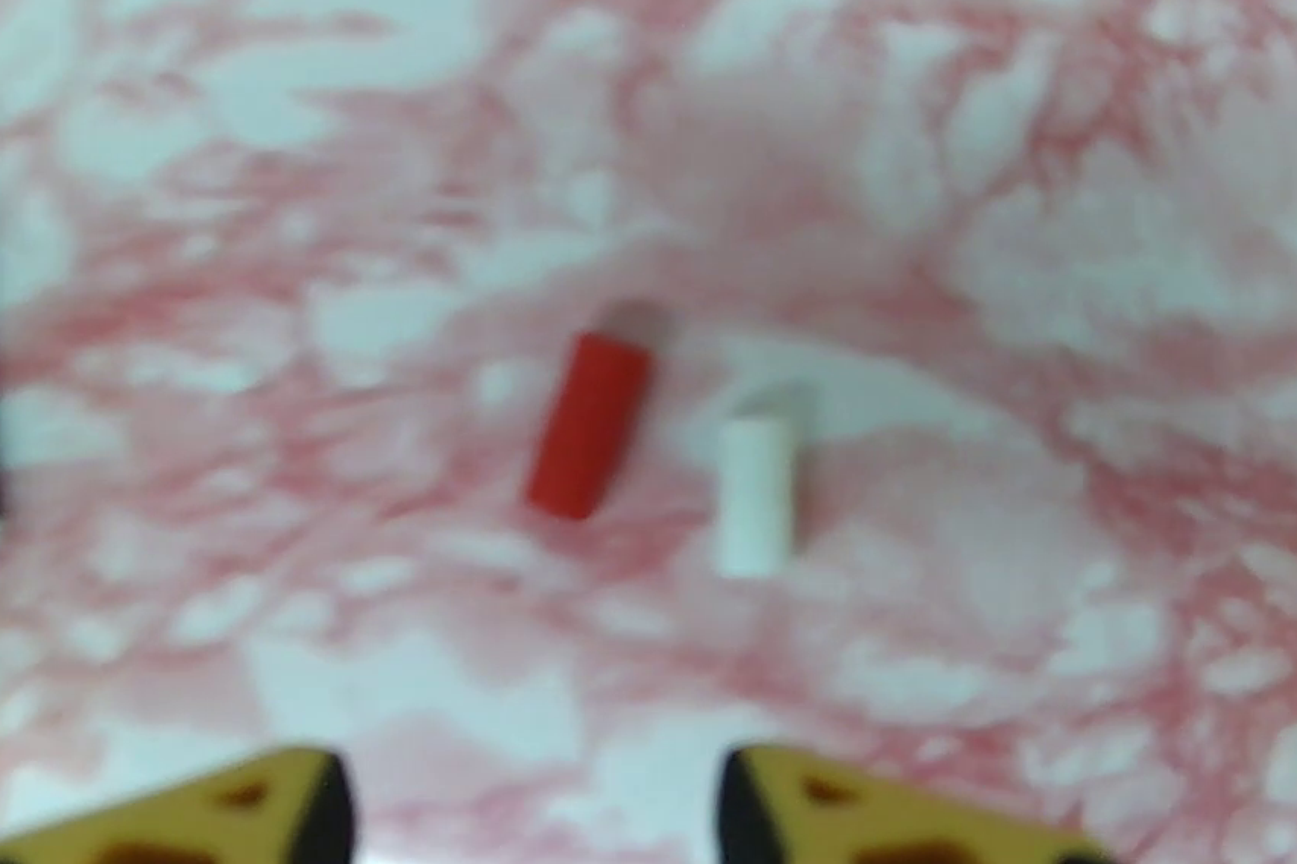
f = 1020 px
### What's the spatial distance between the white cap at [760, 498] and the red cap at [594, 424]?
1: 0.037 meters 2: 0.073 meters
1

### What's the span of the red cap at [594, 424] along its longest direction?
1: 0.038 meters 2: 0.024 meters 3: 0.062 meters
1

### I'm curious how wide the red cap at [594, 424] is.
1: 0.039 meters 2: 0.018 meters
2

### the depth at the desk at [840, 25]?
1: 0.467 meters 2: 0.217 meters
2

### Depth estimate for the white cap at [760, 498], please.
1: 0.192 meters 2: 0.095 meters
1

